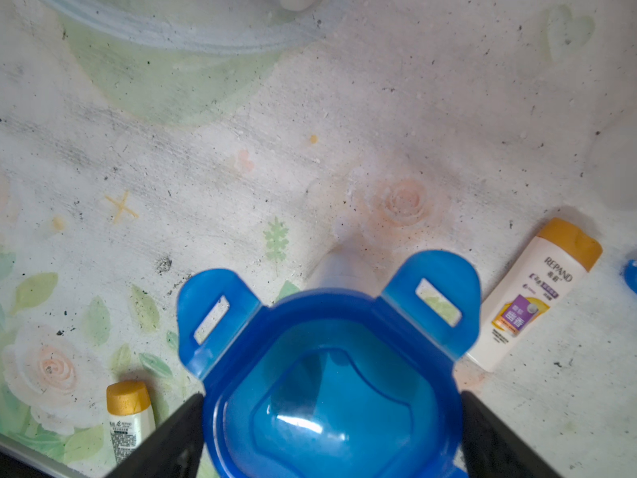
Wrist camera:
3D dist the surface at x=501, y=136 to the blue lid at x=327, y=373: 21.7 cm
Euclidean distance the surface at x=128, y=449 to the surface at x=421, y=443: 28.8 cm
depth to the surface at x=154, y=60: 22.7 cm
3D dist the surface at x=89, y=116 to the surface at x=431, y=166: 28.6 cm
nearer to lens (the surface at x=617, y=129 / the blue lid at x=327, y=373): the blue lid at x=327, y=373
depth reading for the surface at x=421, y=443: 8.4 cm
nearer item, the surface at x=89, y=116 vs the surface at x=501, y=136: the surface at x=501, y=136
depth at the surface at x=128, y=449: 24.7 cm
